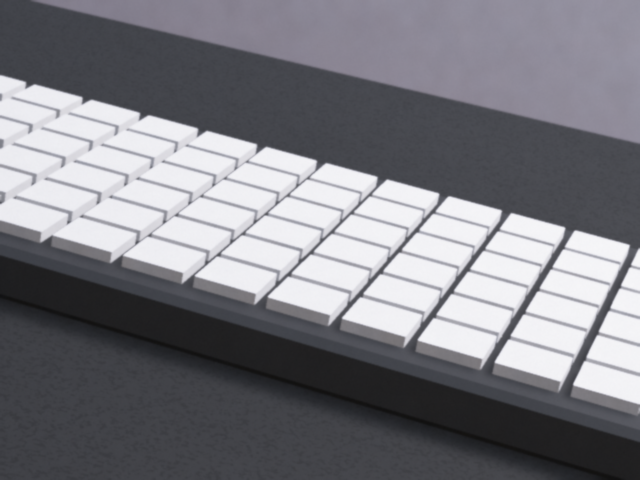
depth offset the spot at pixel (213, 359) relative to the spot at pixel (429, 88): -243 cm
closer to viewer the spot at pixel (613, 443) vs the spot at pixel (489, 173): the spot at pixel (613, 443)
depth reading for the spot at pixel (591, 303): 50 cm
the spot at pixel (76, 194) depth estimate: 51 cm
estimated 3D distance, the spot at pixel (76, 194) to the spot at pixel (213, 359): 7 cm
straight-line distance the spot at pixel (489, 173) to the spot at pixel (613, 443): 22 cm
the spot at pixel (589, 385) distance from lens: 45 cm
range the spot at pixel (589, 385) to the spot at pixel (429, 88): 246 cm
